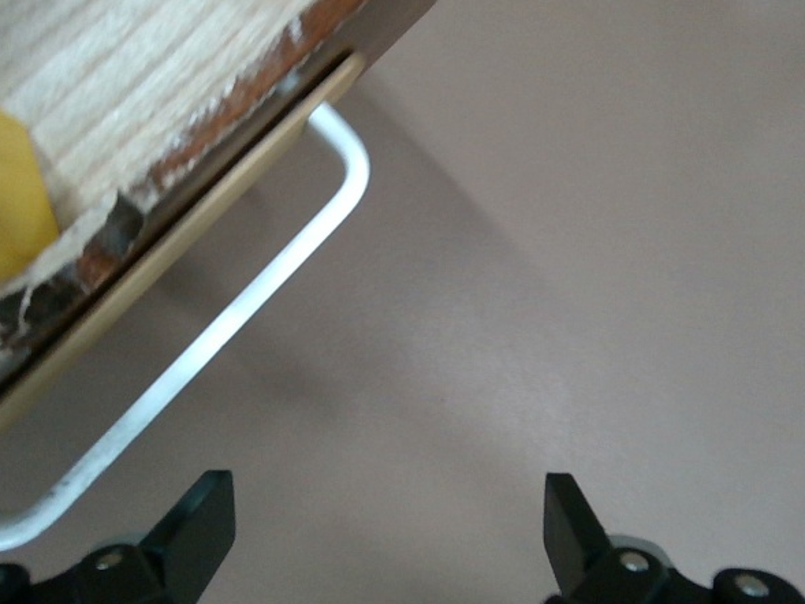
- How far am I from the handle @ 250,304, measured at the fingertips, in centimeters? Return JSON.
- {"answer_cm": 7.5}
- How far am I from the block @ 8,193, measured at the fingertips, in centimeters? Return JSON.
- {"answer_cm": 14.3}
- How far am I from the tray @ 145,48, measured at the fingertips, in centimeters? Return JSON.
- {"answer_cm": 17.5}
